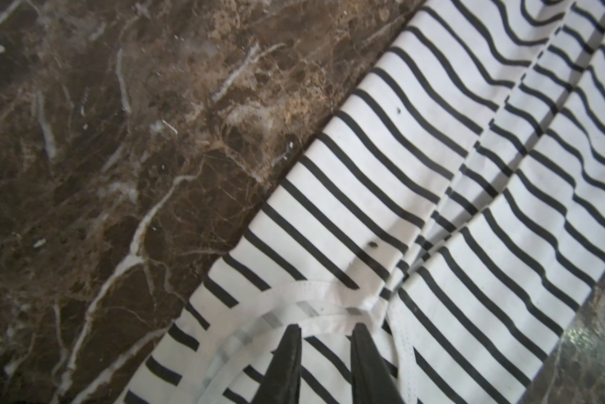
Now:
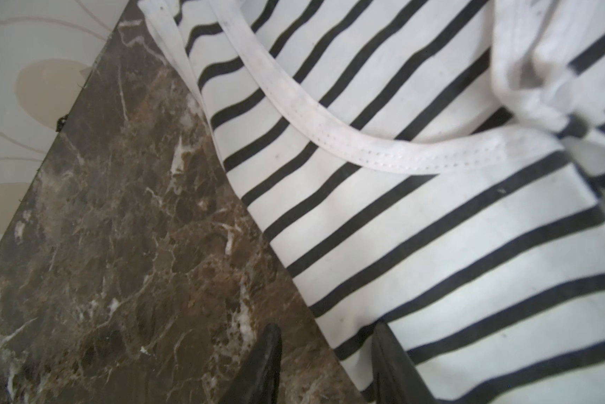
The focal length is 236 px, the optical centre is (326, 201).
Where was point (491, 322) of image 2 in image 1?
out of view
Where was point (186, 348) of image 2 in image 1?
out of view
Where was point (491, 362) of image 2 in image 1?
out of view
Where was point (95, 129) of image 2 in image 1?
out of view
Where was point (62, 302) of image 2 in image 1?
out of view
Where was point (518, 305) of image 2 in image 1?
out of view
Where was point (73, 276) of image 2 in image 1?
out of view
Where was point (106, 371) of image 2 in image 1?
out of view
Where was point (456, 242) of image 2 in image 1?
out of view
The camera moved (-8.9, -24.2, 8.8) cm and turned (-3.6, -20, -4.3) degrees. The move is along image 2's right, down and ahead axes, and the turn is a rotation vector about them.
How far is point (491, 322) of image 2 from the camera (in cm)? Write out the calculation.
Match in image 1: out of view, so can't triangulate
Depth by eye ≈ 8.1 cm
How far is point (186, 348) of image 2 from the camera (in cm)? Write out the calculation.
Match in image 1: out of view, so can't triangulate
Depth by eye ≈ 12.8 cm
